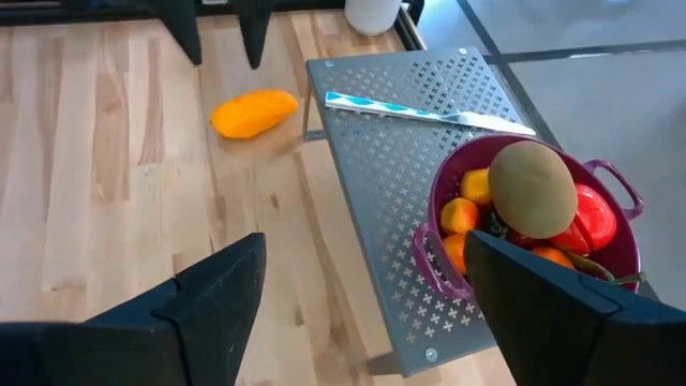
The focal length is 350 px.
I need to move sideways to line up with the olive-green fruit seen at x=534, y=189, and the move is 11.2 cm right.
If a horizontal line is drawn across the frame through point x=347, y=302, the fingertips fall above it.
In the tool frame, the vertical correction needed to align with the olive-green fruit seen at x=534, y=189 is 2.1 cm down.
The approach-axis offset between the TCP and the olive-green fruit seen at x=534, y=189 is 11.1 cm.
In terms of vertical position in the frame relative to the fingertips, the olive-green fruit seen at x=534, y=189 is further up.
